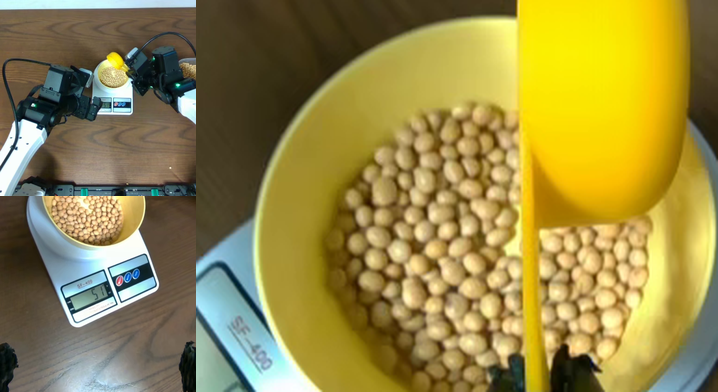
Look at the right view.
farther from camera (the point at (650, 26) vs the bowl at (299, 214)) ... The bowl at (299, 214).
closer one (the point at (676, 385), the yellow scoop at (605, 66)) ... The yellow scoop at (605, 66).
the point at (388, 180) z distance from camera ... 19.4 cm.
